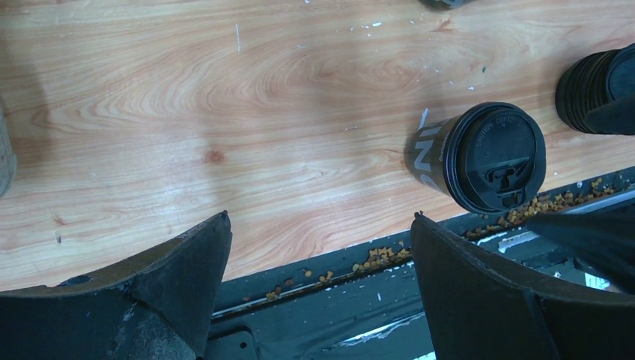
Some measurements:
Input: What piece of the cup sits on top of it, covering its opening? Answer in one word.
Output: Lid
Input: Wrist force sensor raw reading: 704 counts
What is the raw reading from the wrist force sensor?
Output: 704 counts
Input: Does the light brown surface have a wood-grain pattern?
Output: Yes, it does.
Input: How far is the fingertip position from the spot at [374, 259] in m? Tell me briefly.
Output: 0.234 metres from the fingertips.
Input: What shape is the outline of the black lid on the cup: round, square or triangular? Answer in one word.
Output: Round
